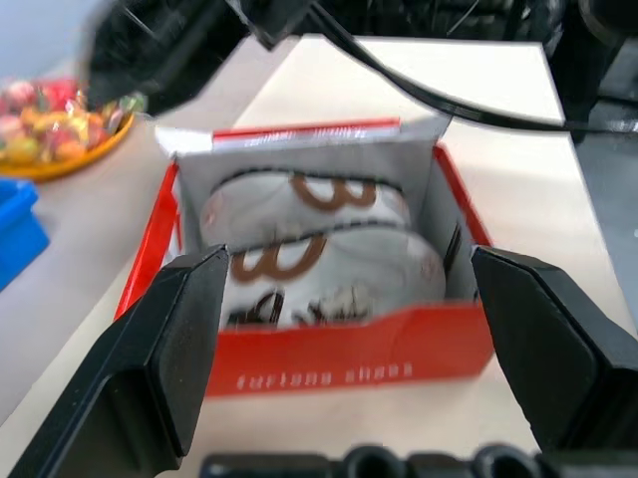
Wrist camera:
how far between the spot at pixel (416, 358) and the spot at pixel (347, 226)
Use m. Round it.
0.08 metres.
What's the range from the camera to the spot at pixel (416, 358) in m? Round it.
0.20 metres.
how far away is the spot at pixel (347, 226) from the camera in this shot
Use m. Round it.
0.22 metres.
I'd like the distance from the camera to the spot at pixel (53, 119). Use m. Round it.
0.38 metres.
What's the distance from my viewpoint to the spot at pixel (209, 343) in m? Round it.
0.08 metres.
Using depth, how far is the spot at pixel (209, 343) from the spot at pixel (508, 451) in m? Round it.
0.06 metres.
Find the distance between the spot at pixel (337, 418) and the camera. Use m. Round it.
0.21 metres.
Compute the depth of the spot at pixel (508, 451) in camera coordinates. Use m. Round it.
0.05 metres.
